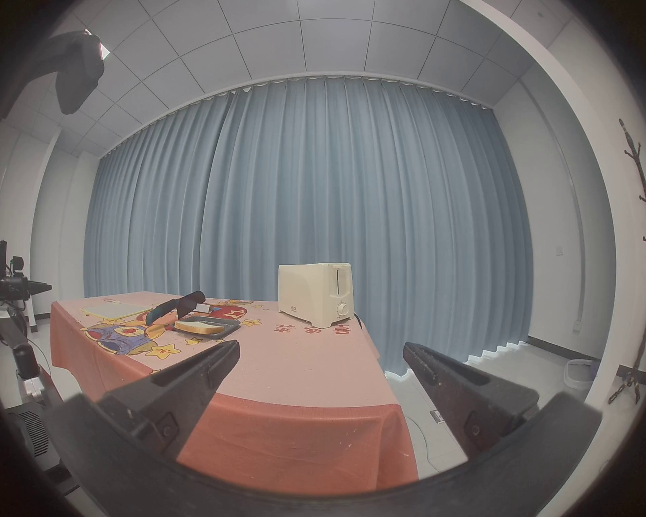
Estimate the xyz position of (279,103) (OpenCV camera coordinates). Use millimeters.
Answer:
(-419, -1493, 1312)

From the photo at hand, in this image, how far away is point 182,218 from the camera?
123.8cm

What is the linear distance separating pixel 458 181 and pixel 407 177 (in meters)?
0.50

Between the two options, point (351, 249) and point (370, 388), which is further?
point (351, 249)

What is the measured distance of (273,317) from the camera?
1.632 feet

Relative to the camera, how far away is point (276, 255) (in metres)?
1.23

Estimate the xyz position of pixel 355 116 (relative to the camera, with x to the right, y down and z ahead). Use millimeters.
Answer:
(285, -1259, 1273)

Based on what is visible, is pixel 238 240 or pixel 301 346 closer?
pixel 301 346

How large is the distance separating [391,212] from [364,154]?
51.6cm

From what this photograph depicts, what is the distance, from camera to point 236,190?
1.27 meters

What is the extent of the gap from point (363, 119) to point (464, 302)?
1783mm

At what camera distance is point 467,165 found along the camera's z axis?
1220mm

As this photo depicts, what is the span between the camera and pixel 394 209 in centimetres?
124.0

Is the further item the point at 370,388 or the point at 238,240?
the point at 238,240

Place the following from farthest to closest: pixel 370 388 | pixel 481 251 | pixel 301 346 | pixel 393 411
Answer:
pixel 481 251 > pixel 301 346 > pixel 370 388 > pixel 393 411

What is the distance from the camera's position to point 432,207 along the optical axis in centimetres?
122.1

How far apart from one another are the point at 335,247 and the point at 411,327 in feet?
2.75

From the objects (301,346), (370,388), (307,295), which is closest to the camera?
(370,388)

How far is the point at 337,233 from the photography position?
1251 millimetres

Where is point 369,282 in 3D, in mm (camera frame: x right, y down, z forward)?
(332, 175, 1227)

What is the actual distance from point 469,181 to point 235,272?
2156 millimetres

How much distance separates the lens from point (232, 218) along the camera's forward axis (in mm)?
1265

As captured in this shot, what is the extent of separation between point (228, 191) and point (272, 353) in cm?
136.8
